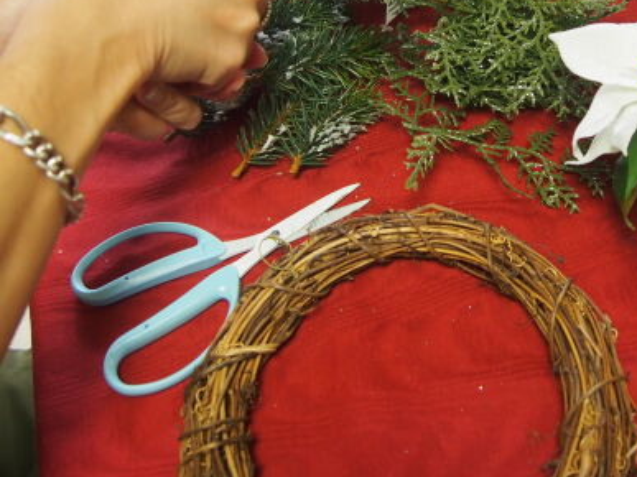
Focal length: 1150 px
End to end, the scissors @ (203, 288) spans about 7.3 inches.
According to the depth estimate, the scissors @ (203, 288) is 26.9 inches from the camera.
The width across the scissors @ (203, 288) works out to 3.3 inches.
